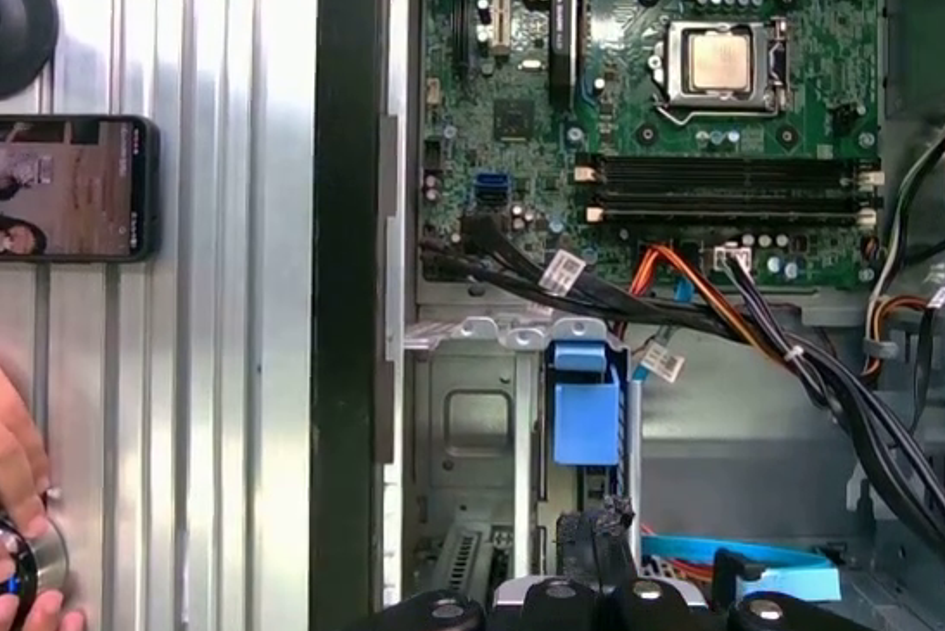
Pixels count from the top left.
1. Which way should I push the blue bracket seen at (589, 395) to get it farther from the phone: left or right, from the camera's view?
right
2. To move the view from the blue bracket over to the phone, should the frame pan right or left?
left
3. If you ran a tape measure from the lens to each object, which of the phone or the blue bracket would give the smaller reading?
the blue bracket
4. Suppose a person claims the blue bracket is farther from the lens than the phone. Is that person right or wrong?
wrong
